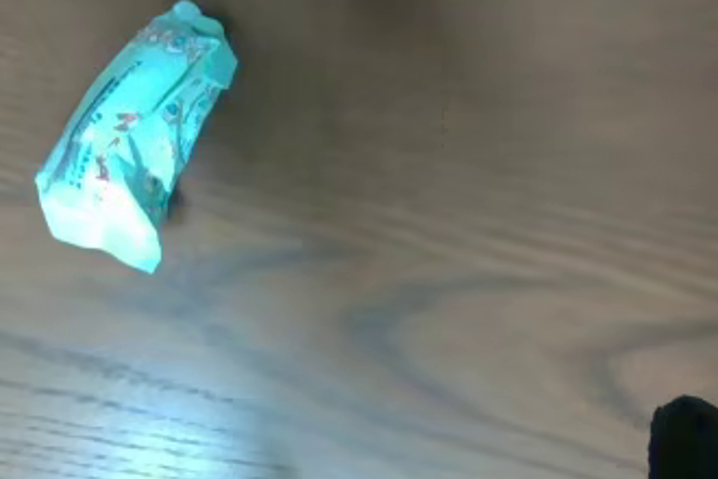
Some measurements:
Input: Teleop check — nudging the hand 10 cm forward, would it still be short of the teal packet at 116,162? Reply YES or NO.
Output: YES
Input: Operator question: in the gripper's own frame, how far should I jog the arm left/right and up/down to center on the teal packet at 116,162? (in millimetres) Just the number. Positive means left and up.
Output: (75, -44)
